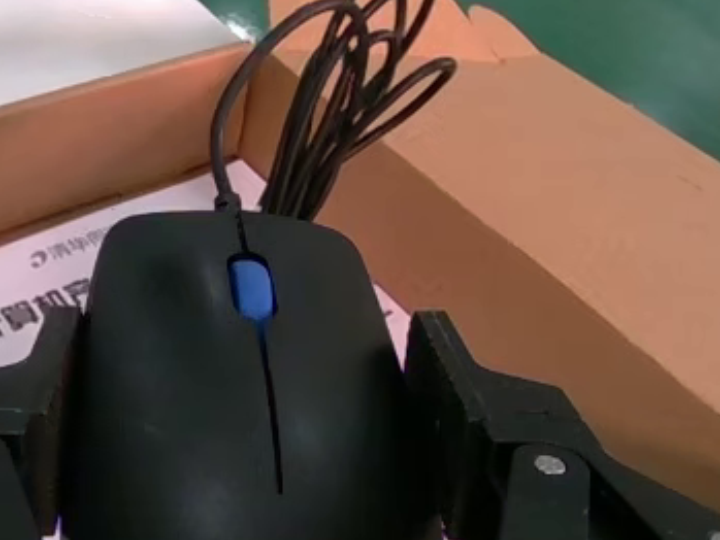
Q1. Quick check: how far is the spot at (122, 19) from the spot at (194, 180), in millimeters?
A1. About 154 mm.

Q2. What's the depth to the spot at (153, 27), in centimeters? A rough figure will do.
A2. About 44 cm.

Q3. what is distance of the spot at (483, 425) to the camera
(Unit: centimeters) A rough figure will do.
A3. About 13 cm.

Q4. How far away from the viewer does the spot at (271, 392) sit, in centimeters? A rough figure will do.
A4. About 13 cm.

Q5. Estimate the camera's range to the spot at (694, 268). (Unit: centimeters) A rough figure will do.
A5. About 33 cm.

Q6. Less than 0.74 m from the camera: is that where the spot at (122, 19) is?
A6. Yes.

